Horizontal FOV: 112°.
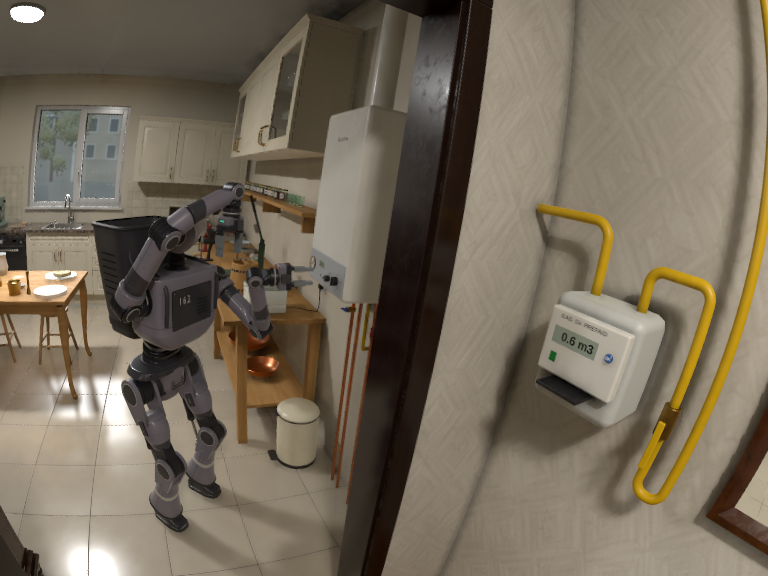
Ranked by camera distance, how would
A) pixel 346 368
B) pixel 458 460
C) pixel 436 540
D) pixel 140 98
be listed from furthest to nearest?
pixel 140 98, pixel 346 368, pixel 436 540, pixel 458 460

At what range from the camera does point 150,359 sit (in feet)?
4.434

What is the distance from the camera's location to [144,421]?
128.4cm

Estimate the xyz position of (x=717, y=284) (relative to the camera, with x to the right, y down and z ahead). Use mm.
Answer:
(661, -7, 581)

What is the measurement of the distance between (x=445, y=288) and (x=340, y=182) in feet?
2.582

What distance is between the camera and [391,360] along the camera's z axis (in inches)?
34.96

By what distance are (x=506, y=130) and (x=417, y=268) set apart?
0.375 m

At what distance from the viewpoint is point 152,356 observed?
1333mm

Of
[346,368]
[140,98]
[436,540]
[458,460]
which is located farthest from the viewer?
[140,98]

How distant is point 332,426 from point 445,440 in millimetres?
1360

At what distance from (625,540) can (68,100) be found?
5.896 metres

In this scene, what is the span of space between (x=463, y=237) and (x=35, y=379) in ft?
10.855

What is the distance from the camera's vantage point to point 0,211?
2.959m

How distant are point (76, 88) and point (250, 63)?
2391mm

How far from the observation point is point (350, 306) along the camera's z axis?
1824 mm

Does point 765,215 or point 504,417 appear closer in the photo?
point 765,215

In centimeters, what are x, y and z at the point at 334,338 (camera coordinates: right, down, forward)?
(-27.7, 28.2, 217.2)

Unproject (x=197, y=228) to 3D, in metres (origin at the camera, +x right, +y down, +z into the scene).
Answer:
(-0.651, -0.208, 1.255)

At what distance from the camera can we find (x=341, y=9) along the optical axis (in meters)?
2.053

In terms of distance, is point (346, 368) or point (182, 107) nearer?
point (346, 368)

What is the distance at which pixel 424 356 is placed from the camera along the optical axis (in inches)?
33.42

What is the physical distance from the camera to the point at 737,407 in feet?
1.718
